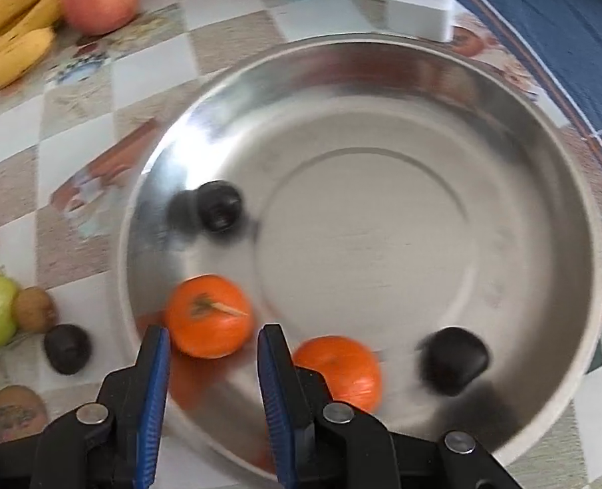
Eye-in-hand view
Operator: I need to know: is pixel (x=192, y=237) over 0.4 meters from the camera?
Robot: No
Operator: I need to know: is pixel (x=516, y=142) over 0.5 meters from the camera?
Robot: No
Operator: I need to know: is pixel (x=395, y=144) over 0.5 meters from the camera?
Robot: No
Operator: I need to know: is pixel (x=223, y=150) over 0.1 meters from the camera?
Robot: Yes
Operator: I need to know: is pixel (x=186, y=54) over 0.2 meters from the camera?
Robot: Yes
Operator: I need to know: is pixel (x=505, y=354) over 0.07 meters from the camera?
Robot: Yes
